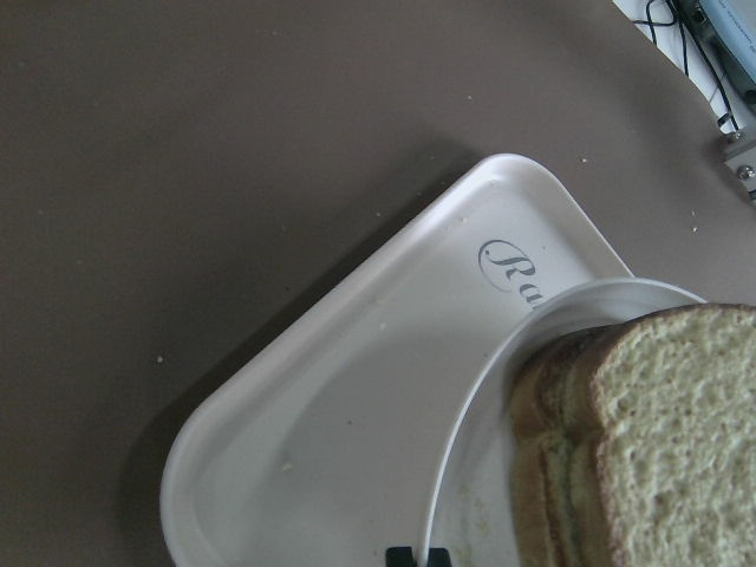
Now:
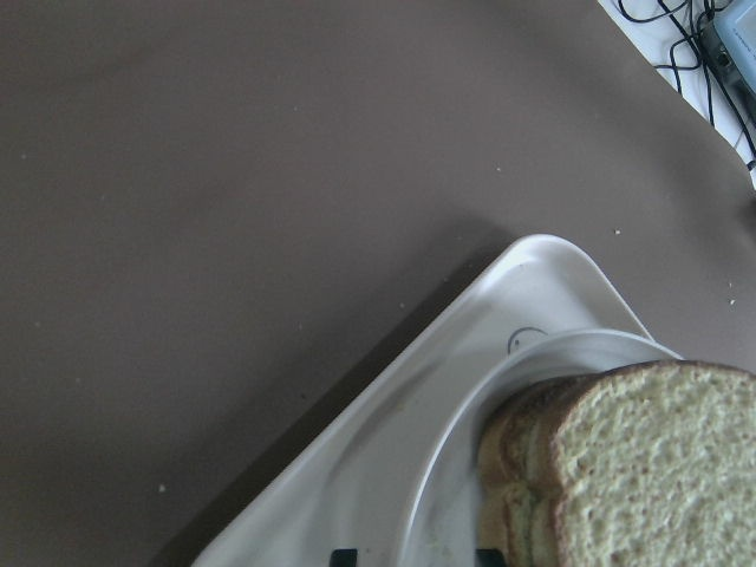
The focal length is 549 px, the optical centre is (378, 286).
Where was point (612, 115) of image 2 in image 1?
[580, 53]
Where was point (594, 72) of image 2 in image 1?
[563, 14]
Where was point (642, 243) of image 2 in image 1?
[608, 172]
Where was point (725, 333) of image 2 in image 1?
[688, 257]
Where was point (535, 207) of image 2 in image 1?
[505, 133]
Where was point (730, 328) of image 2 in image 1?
[693, 253]
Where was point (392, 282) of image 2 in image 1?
[369, 193]
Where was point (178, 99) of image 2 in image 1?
out of view
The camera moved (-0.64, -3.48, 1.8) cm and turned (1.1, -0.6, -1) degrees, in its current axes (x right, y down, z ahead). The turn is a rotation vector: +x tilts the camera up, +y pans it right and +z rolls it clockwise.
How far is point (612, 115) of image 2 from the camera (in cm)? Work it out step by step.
In image 1: (580, 53)
Lens distortion: small
Corrected for the turn = (580, 53) rotated by (-1.1, 0.6, 1) degrees = (589, 68)
Parallax in y = 68 - 115 = -47 px
Pixels from centre = 68 - 286 = -218 px
Depth = (focal length · move down - pixels from centre · move ahead) / parallax = (549 · (-3.48) - (-218) · 1.8) / (-47) = (-1910.52 - (-392.4)) / (-47) = -1518.12 / (-47) = 32.3 cm
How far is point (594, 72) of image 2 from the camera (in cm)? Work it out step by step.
In image 1: (563, 14)
Lens distortion: small
Corrected for the turn = (563, 14) rotated by (-1.1, 0.6, 1) degrees = (572, 29)
Parallax in y = 29 - 72 = -43 px
Pixels from centre = 29 - 286 = -257 px
Depth = (focal length · move down - pixels from centre · move ahead) / parallax = (549 · (-3.48) - (-257) · 1.8) / (-43) = (-1910.52 - (-462.6)) / (-43) = -1447.92 / (-43) = 33.7 cm
